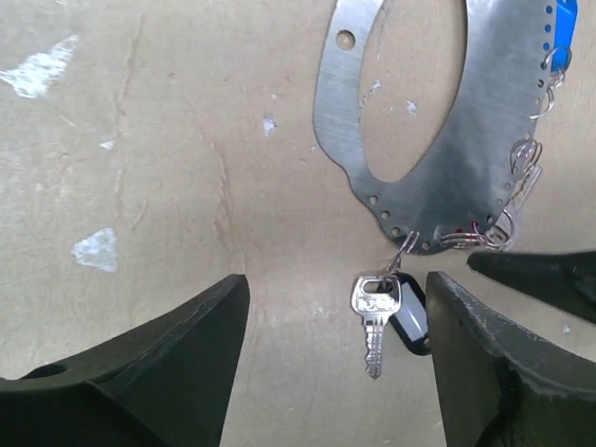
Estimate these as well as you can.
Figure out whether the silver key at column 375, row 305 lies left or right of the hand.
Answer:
Right
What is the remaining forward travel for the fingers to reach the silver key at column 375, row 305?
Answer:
33mm
